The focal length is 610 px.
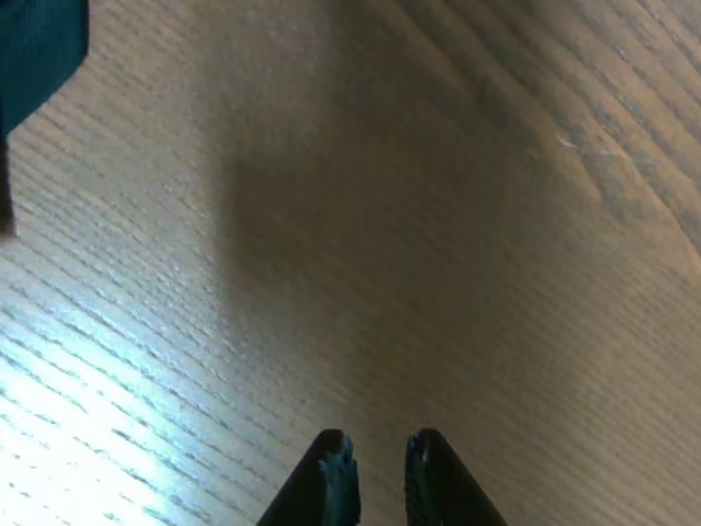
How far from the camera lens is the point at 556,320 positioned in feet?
0.679

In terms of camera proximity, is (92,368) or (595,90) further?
(595,90)

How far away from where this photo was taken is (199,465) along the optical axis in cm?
18.4

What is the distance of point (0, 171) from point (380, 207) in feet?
0.349

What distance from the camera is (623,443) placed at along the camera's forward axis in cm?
21.7

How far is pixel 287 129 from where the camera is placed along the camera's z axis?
0.597ft

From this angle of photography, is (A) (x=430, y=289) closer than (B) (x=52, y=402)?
No

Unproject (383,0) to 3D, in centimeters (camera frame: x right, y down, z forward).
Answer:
(1.1, -8.2, 18.6)

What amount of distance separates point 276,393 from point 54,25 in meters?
0.119

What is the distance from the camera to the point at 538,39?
19.8cm

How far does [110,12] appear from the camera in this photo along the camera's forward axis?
0.553 feet

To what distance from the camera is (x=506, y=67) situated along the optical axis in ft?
0.644

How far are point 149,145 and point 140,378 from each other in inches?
2.63

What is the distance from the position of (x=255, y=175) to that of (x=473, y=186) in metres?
0.070

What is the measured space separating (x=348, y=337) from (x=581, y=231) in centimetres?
8.9

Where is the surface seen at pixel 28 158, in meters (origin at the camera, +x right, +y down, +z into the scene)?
(-0.087, -0.028, 0.167)

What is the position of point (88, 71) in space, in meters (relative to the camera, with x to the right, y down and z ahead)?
(-0.072, -0.053, 0.169)

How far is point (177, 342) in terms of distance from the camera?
0.180 metres

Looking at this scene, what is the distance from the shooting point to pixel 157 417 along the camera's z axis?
7.09 inches

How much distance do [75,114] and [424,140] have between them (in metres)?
0.102

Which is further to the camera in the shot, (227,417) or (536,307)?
(536,307)
